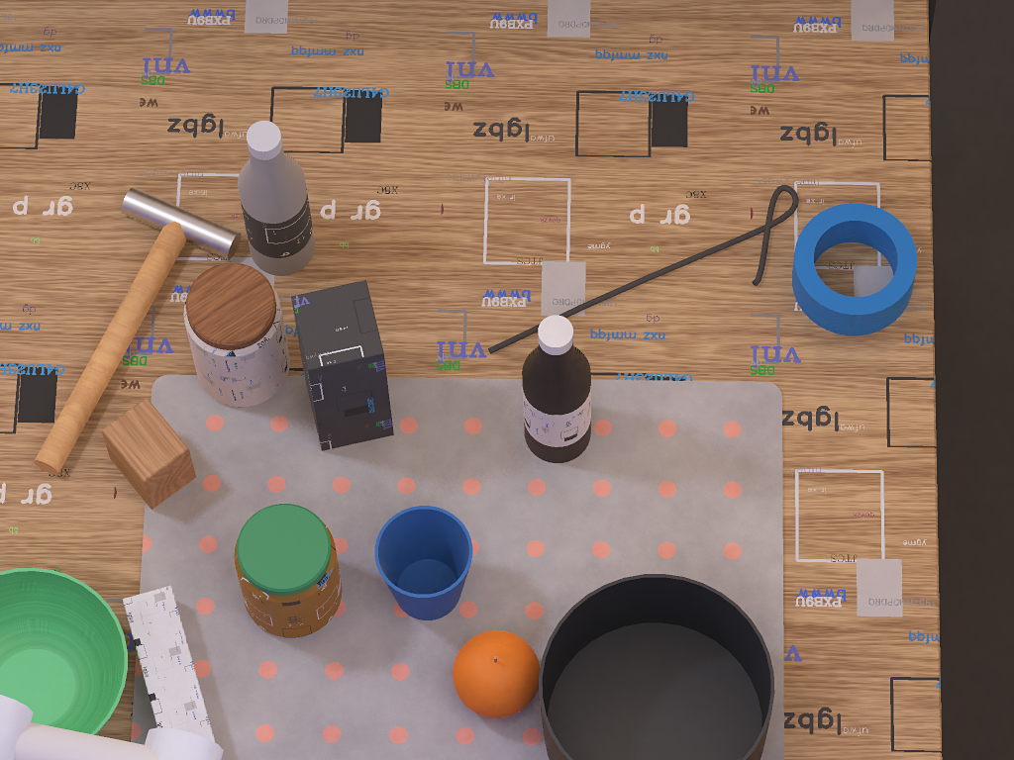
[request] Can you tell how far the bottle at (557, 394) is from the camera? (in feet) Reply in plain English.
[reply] It's 11.4 feet away.
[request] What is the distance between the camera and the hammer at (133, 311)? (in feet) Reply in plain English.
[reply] The hammer at (133, 311) sits about 11.9 feet away.
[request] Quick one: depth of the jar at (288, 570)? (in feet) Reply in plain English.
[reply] 11.3 feet from the camera.
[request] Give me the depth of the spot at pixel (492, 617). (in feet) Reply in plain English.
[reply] I'd estimate 11.6 feet.
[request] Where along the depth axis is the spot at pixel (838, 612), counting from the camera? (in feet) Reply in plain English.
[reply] It's about 11.6 feet away.
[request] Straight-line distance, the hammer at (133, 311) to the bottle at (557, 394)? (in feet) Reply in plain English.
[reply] About 1.4 feet.
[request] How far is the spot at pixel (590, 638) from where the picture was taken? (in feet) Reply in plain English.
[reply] 11.6 feet.
